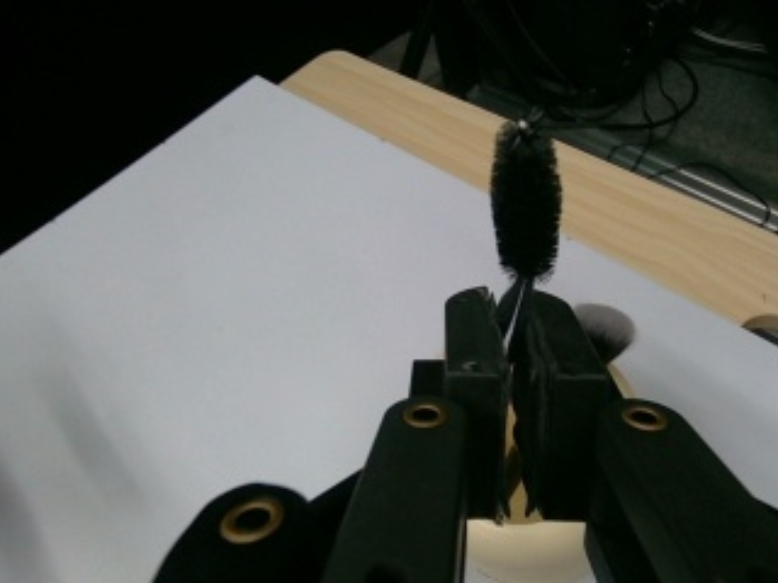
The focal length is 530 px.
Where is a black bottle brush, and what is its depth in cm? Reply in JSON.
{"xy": [526, 212], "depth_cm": 9.3}
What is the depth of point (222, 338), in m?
0.385
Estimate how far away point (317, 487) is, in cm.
31.1
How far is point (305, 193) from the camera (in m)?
0.453
